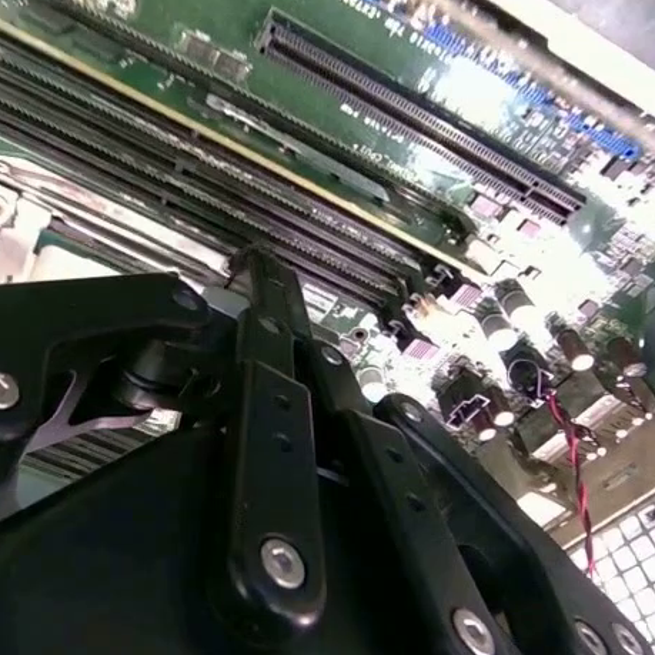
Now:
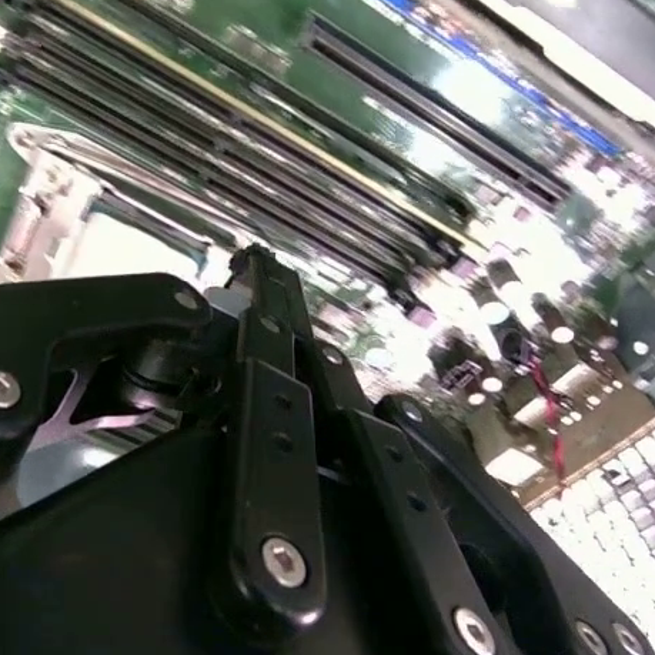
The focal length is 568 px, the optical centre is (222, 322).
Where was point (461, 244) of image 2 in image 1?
[458, 269]
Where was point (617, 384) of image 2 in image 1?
[648, 416]
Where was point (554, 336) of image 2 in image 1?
[574, 364]
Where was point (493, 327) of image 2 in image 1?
[502, 354]
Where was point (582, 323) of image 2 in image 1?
[605, 346]
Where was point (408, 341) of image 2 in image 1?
[407, 373]
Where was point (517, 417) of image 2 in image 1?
[534, 453]
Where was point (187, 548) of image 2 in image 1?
on the gripper
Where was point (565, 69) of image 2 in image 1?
[573, 62]
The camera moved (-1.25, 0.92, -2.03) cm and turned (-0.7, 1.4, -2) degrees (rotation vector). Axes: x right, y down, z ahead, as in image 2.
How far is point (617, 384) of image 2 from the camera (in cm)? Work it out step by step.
In image 1: (648, 416)
Lens distortion: too large to triangulate
Depth ~ 19.2 cm
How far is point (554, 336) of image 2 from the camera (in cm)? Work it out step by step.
In image 1: (574, 364)
Lens distortion: small
With the camera's turn undone = (574, 364) rotated by (0.7, -1.4, 2) degrees = (553, 368)
Shift in y = 368 - 336 = 32 px
Pixels from centre = 368 - 322 = 46 px
Depth = (focal length * move down - pixels from centre * move ahead) / shift = (568 * 0.92 - 46 * (-2.03)) / 32 = (522.56 - (-93.38)) / 32 = 615.94 / 32 = 19.2 cm
